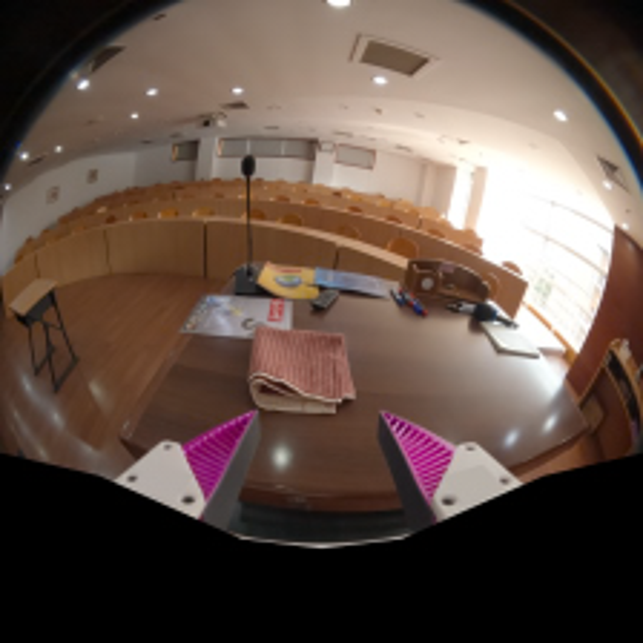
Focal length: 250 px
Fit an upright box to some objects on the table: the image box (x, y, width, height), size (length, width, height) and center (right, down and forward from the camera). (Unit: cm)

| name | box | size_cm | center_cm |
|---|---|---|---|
| folded red towel | [250, 327, 106, 86] | [19.5, 17.8, 6.2] | [-3.5, 8.6, 47.6] |

